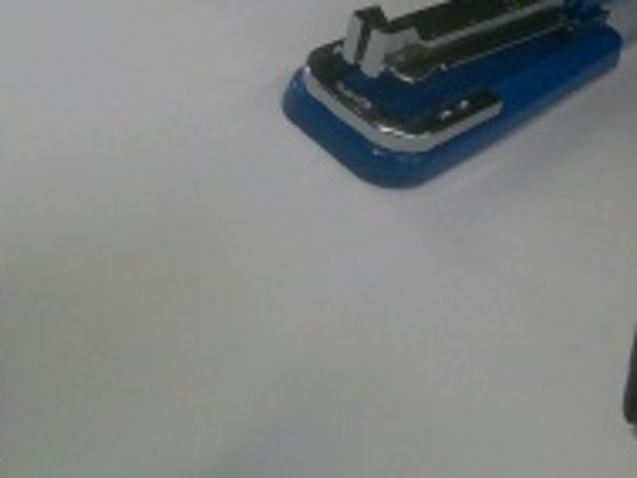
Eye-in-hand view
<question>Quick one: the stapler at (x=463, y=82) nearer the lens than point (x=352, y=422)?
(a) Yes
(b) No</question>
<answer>b</answer>
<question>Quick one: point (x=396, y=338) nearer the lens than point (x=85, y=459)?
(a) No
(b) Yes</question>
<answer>a</answer>
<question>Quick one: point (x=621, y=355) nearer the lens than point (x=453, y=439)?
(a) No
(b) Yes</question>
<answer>a</answer>
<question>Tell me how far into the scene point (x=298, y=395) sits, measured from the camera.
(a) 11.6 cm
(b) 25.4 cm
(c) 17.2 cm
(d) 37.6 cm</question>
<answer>c</answer>
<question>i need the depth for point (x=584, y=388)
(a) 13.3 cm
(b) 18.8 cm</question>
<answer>b</answer>
